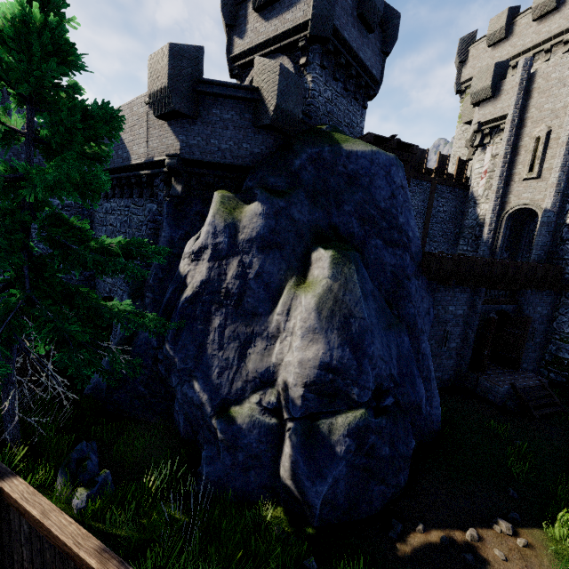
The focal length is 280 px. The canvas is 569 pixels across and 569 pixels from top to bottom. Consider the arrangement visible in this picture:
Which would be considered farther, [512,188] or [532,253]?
[512,188]

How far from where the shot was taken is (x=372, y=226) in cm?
984

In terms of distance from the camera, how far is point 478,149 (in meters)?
19.0

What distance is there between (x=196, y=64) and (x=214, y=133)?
211 cm

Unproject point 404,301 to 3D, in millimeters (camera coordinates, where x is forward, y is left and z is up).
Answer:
(9680, -4068, -590)

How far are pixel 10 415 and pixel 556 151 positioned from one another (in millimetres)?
23739

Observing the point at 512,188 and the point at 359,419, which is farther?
the point at 512,188

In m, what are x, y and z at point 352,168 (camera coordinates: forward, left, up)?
(10.31, -2.47, 4.21)

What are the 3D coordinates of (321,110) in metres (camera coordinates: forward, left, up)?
(12.19, -1.58, 7.45)

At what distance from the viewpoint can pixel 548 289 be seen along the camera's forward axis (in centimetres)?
1374

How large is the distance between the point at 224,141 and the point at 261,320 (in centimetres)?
647

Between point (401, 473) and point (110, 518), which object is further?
point (401, 473)

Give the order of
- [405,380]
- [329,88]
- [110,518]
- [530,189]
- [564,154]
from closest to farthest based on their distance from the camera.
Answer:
[110,518] → [405,380] → [329,88] → [564,154] → [530,189]

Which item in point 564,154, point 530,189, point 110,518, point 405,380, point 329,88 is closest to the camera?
point 110,518

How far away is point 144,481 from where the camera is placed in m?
6.19

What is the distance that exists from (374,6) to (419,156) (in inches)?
379

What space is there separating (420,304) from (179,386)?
27.9 ft

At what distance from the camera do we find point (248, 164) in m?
10.1

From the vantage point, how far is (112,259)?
5398mm

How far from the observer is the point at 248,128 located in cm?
987

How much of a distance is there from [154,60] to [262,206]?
6.01 meters

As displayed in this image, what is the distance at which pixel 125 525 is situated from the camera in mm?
4859

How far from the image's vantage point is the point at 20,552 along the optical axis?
332 centimetres
